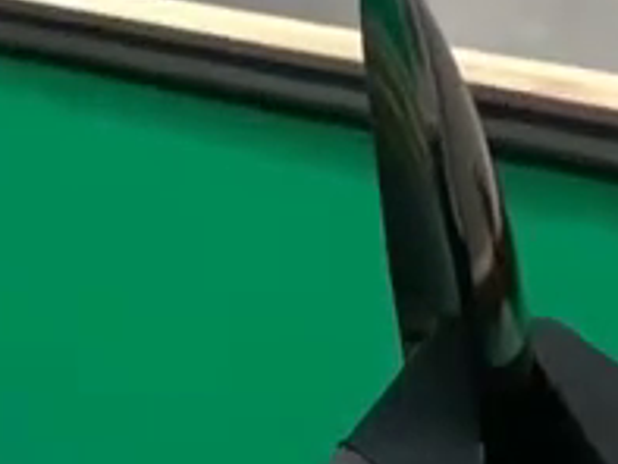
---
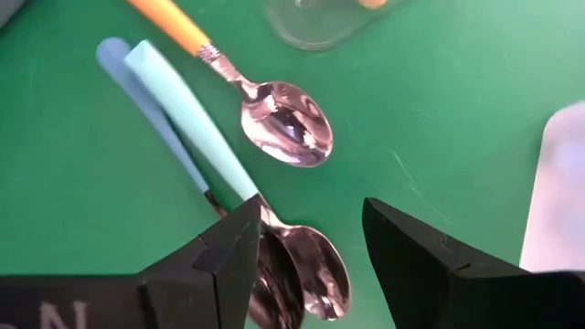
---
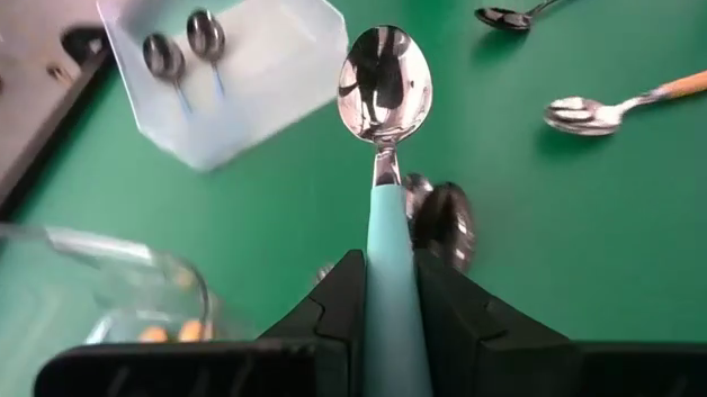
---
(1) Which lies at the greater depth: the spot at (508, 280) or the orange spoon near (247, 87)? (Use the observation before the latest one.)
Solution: It's the orange spoon near (247, 87).
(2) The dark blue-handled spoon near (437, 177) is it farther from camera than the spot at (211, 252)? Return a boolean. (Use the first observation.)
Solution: false
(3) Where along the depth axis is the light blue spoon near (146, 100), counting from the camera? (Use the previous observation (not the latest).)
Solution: The camera is 7.1 inches from the light blue spoon near (146, 100).
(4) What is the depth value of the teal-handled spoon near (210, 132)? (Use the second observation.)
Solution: It's 6.9 inches away.
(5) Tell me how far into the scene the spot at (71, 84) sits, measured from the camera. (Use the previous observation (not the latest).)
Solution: It's 7.3 inches away.
